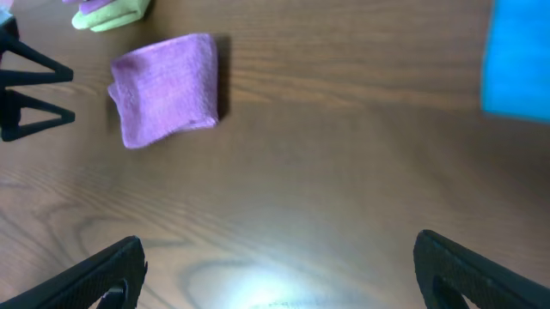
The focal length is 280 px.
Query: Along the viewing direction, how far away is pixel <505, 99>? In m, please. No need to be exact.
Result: roughly 0.24m
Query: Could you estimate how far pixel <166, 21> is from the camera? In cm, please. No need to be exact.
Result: roughly 45cm
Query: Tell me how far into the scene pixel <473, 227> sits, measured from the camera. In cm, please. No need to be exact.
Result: roughly 22cm
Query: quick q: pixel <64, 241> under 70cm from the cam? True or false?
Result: true
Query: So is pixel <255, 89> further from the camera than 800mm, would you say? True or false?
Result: false
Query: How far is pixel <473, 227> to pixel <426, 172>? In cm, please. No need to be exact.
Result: roughly 6cm
